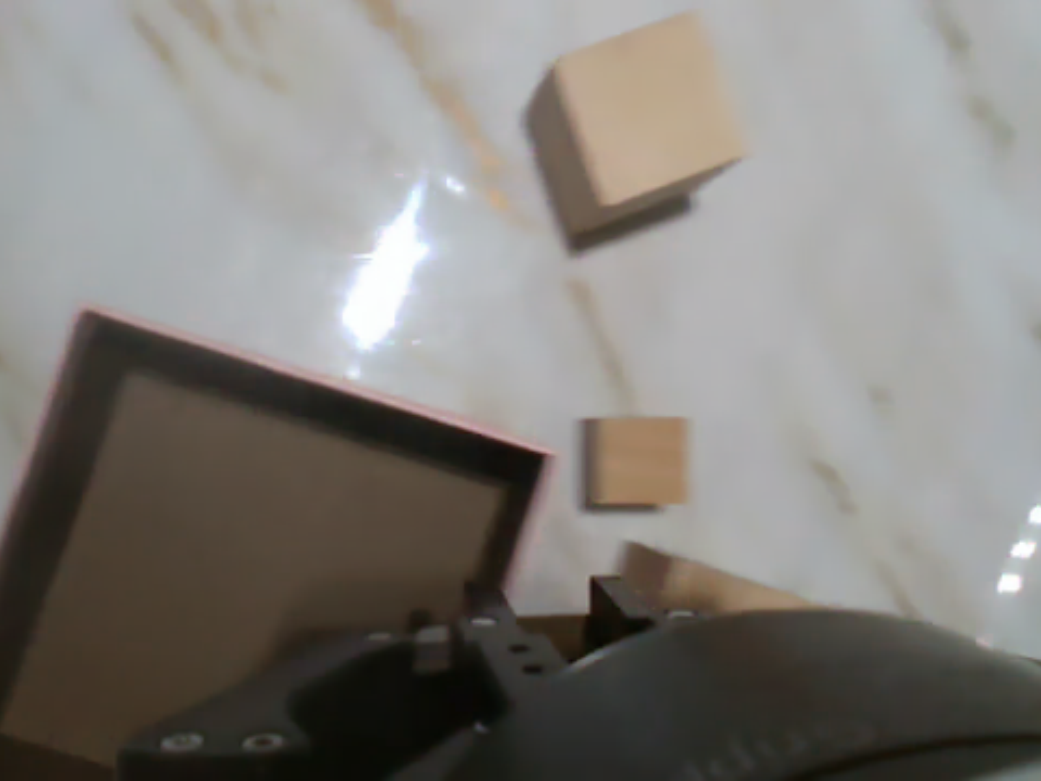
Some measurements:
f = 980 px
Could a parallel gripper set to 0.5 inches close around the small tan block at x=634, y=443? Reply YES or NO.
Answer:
NO
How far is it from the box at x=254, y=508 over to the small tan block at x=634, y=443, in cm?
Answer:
about 13.3 centimetres
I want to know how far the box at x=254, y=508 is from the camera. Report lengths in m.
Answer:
about 0.348 metres
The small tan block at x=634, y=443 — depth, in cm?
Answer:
about 32.7 centimetres
